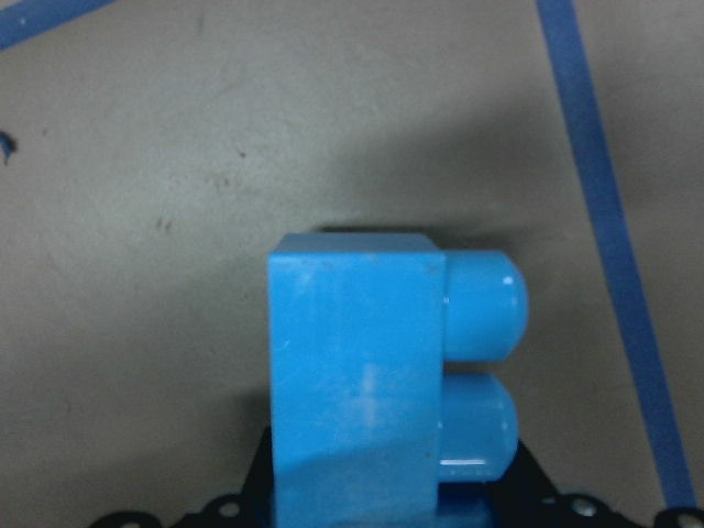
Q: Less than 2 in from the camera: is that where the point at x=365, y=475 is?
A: No
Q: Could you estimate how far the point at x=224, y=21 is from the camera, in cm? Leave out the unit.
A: 14.6
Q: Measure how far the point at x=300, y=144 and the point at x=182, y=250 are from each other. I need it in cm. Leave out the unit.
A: 5.0
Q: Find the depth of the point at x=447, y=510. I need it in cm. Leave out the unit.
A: 12.7
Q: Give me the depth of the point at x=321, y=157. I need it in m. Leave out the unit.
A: 0.153
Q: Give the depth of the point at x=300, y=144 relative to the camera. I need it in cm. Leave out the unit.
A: 15.2
